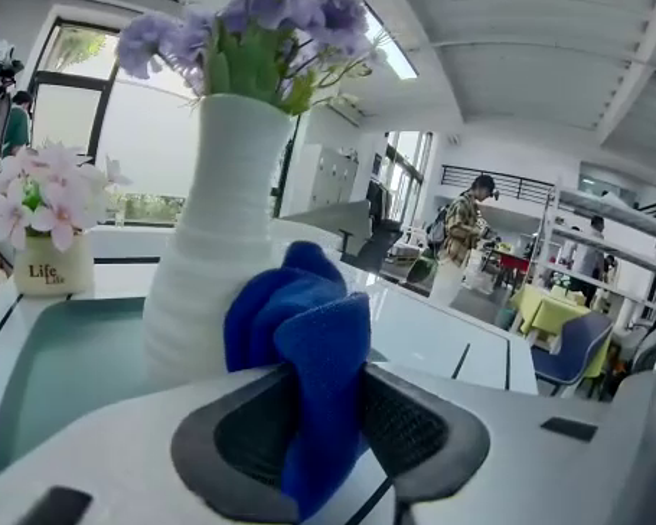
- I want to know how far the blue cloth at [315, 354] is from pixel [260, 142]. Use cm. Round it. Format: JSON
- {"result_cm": 11}
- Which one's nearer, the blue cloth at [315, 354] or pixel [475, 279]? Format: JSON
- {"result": "blue cloth at [315, 354]"}
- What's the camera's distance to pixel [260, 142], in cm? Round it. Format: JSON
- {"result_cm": 10}
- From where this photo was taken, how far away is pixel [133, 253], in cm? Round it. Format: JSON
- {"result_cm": 186}
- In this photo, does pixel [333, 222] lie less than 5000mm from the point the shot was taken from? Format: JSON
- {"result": true}
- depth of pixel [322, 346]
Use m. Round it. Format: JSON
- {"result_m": 0.09}
